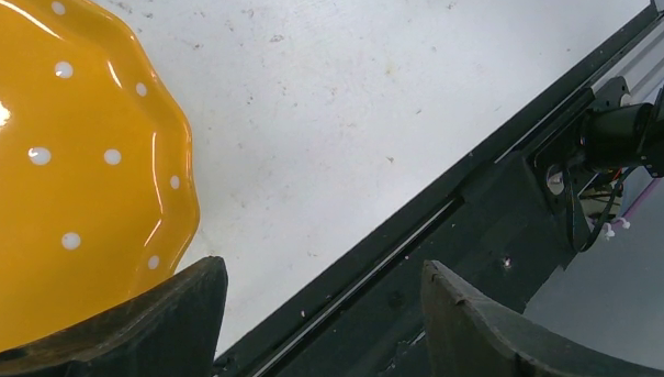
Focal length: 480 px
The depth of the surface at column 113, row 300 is 9.0 in.
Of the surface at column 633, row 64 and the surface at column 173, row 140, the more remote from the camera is the surface at column 633, row 64.
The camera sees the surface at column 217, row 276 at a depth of 5.5 in.
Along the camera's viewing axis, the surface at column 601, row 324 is 20.5 in out.
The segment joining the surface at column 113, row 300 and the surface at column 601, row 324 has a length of 20.3 in.
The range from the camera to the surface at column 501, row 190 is 17.4 in.
